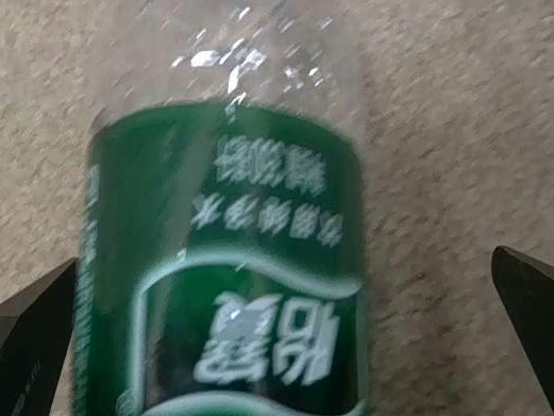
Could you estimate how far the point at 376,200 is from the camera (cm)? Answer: Around 15.0 cm.
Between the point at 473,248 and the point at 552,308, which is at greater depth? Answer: The point at 473,248.
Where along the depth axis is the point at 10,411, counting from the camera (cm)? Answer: Around 9.0 cm.
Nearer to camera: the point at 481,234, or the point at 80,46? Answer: The point at 481,234.
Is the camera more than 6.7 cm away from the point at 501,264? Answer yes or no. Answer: Yes.
